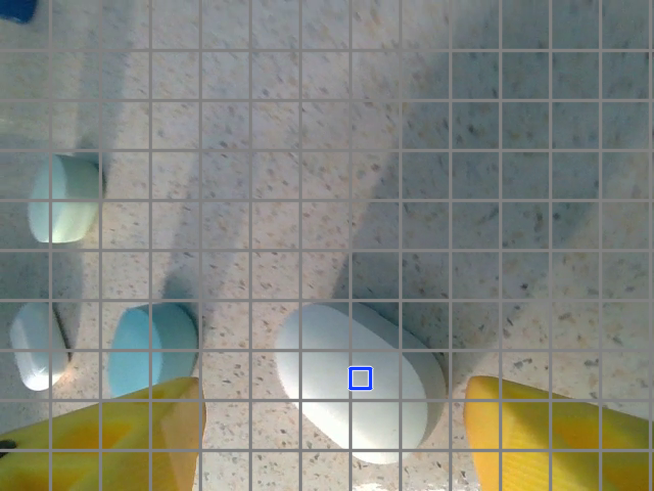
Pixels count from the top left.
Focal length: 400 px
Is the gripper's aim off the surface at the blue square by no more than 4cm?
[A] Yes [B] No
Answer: [A] Yes
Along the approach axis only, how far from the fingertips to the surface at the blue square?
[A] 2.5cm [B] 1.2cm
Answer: [A] 2.5cm
